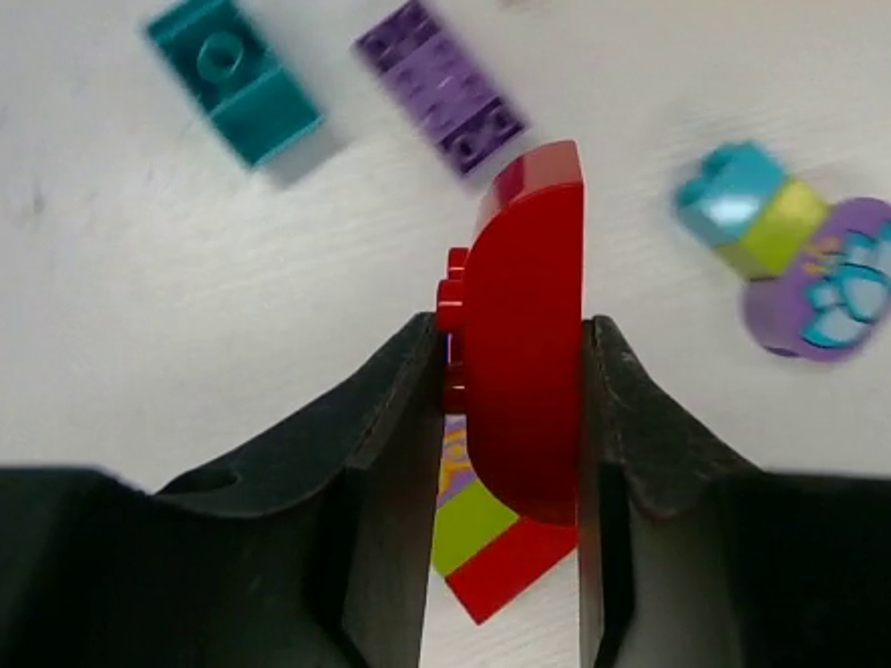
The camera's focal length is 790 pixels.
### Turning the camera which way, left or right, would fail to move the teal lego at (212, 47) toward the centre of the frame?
right

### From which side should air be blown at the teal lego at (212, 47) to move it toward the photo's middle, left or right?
left

